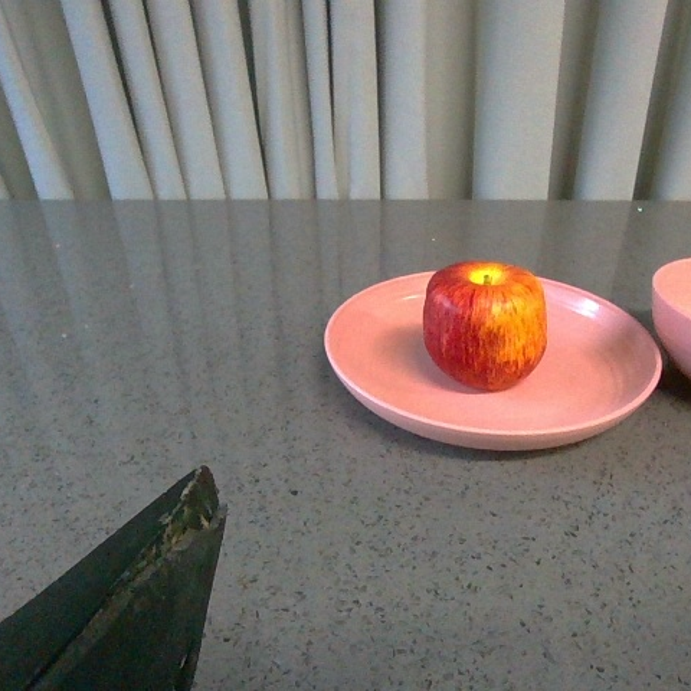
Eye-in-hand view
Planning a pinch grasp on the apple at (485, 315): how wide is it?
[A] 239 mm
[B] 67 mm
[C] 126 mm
B
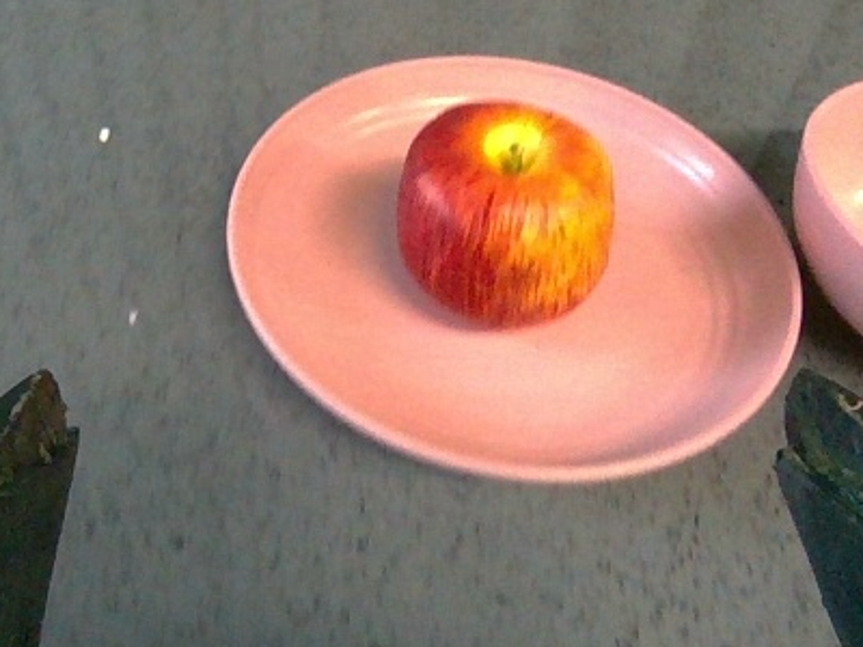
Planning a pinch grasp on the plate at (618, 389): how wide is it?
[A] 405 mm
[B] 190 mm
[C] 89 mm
B
